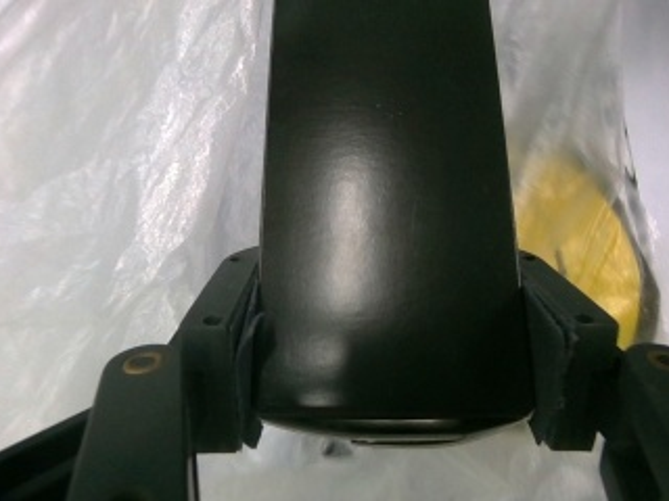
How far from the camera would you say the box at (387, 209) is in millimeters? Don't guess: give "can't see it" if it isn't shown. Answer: 90mm
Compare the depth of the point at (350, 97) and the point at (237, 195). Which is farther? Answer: the point at (237, 195)
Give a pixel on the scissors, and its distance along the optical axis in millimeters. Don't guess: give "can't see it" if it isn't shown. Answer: can't see it
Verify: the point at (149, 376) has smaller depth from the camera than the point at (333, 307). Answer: yes
